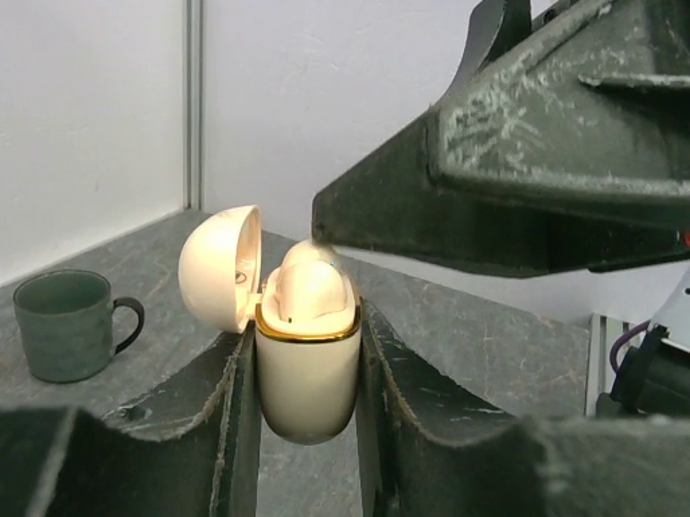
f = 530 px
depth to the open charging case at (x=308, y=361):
104 mm.
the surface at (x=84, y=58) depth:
722 mm.
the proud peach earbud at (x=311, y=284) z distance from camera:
110 mm.
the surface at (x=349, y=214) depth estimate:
131 mm.
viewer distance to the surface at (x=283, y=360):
105 mm.
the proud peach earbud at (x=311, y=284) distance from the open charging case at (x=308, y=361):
16 mm.
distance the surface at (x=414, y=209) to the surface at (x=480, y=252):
24 mm.
